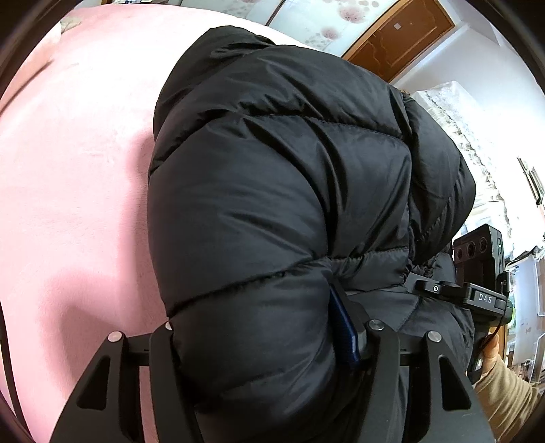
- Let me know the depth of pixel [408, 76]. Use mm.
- approximately 1366 millimetres
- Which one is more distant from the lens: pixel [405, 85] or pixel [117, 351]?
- pixel [405, 85]
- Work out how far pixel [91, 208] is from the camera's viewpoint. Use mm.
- approximately 87 millimetres
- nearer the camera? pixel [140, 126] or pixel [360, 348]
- pixel [360, 348]
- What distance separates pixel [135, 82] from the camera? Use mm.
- approximately 124 millimetres
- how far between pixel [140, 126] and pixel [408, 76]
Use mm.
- approximately 2453 millimetres
